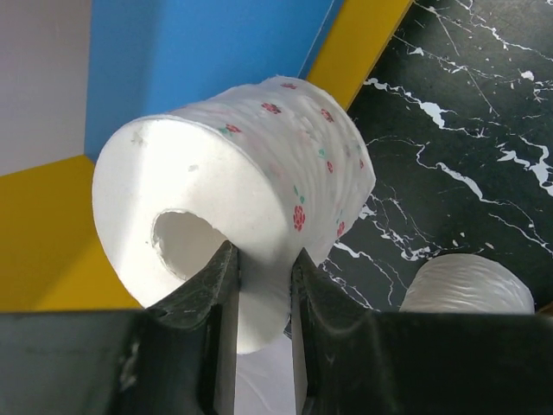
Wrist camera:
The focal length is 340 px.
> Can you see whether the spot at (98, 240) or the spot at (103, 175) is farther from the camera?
spot at (98, 240)
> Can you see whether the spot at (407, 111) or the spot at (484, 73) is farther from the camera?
spot at (407, 111)
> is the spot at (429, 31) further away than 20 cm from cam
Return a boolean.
True
